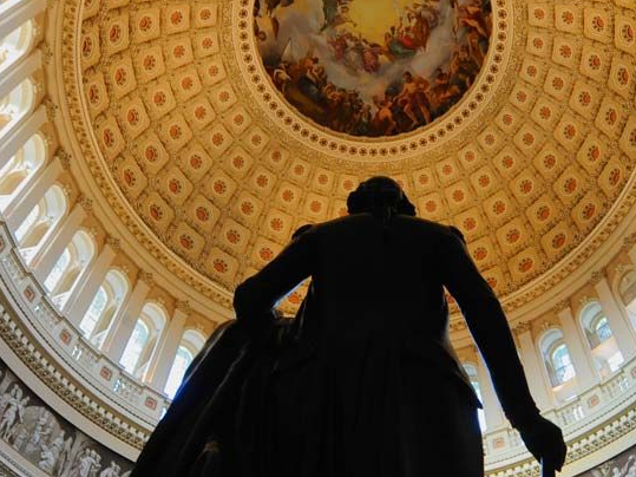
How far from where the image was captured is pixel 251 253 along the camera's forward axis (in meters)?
28.9

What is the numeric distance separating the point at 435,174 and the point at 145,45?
32.8 ft

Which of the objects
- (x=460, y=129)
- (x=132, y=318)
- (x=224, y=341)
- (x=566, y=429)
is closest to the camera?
(x=224, y=341)

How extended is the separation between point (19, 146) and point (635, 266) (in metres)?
16.0

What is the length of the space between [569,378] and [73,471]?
1234cm

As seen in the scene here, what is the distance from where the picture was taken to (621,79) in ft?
85.2

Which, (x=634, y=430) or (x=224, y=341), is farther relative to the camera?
(x=634, y=430)

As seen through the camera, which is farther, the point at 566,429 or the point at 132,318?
the point at 132,318

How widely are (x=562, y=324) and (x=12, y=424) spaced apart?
1466 cm

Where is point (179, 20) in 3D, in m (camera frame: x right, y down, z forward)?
(-4.21, -6.65, 28.57)

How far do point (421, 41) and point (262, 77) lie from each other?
17.7 ft

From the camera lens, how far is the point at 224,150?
29.7 m

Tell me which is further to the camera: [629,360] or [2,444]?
[629,360]

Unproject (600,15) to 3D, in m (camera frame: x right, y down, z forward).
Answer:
(8.21, -6.43, 26.41)

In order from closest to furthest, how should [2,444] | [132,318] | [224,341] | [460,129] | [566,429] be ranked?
[224,341], [2,444], [566,429], [132,318], [460,129]

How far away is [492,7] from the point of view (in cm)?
2866

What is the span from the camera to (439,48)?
30.1m

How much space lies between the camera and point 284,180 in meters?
30.1

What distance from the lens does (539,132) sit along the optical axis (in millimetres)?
28675

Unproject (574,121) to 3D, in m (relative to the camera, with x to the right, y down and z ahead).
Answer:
(7.85, -3.57, 27.67)

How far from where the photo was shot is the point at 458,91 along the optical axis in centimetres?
3002

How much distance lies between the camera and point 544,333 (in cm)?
2524

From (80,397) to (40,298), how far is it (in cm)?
235
